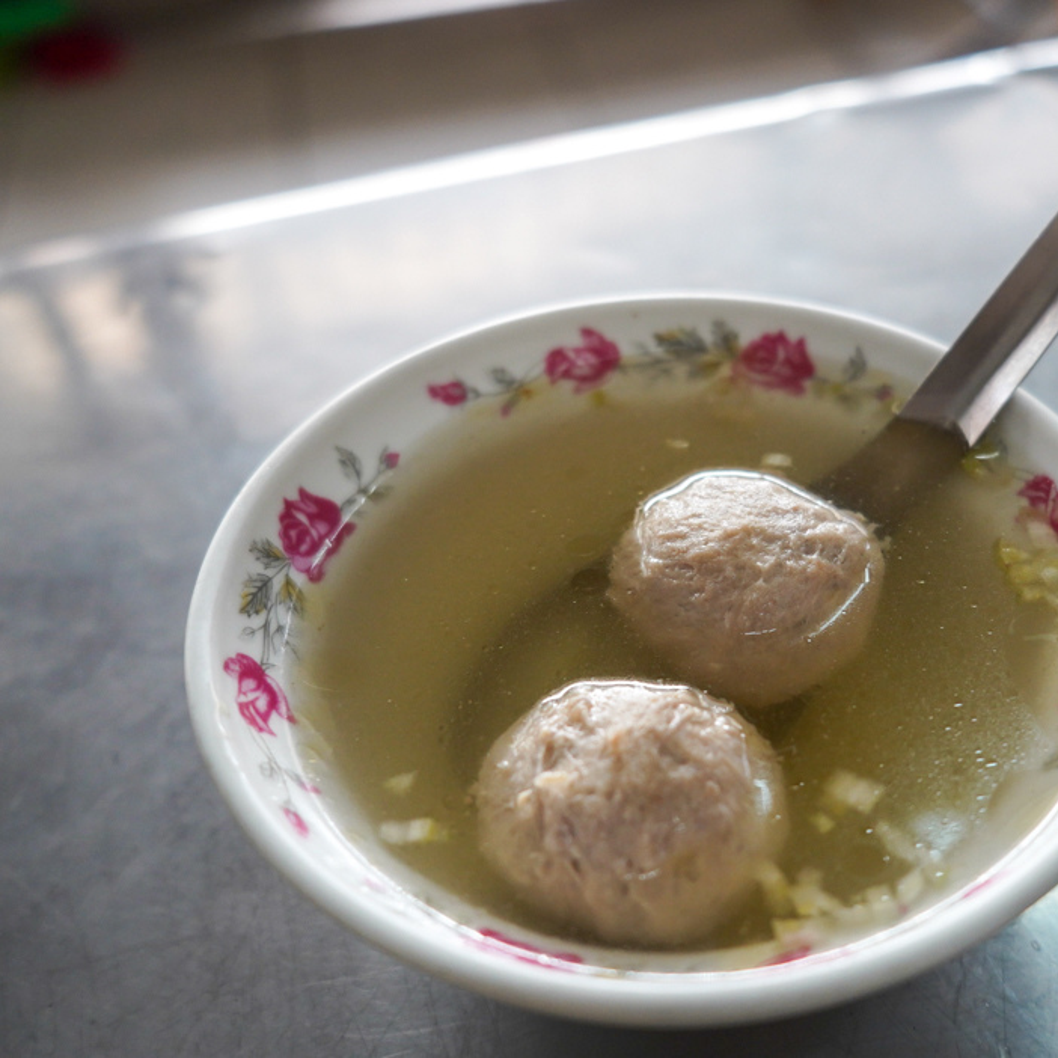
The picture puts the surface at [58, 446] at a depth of twenty-nine centimetres.
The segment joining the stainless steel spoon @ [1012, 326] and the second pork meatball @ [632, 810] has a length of ten centimetres.
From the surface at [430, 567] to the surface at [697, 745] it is six centimetres.
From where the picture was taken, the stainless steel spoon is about twenty-three centimetres away.
